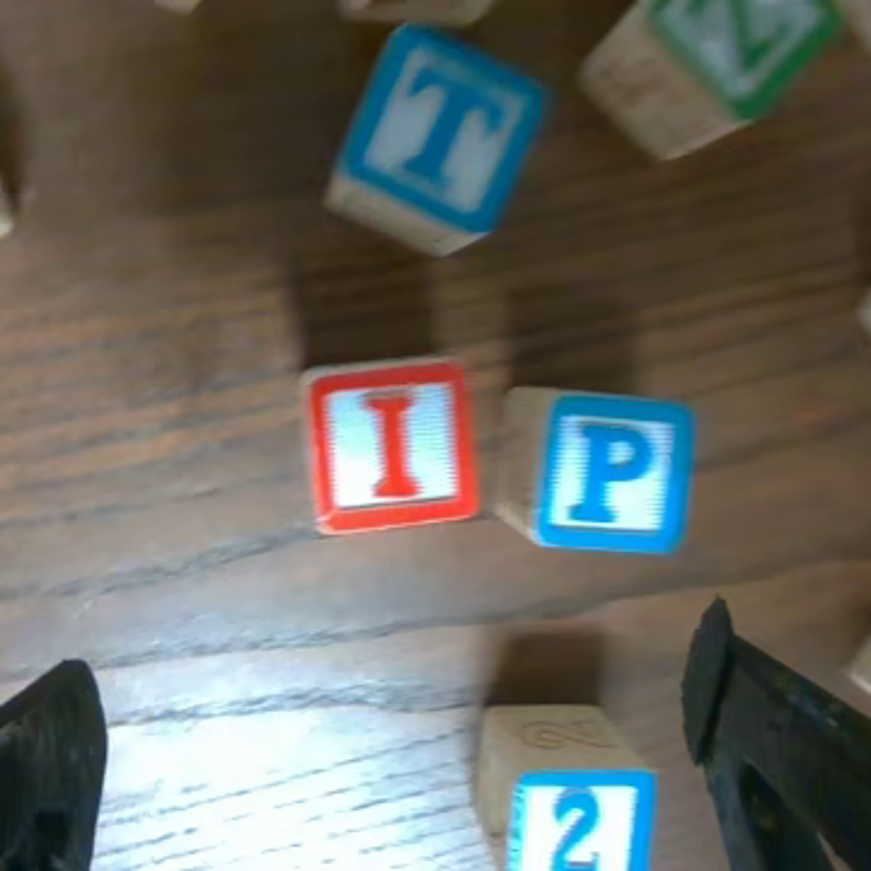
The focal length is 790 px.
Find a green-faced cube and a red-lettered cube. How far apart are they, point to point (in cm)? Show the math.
Green-faced cube: at (695, 64), depth ≈ 14.7 cm
Red-lettered cube: at (390, 424), depth ≈ 14.5 cm
Gap in the image plane ≈ 8.9 cm
Depth gap = 14.7 - 14.5 = 0.2 cm
Straight-line distance = sqrt(gap in the image plane^2 + depth gap^2) = sqrt(8.9^2 + 0.2^2) = 8.9 cm
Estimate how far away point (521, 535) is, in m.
0.18
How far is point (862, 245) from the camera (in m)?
0.19
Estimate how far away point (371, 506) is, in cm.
14.7
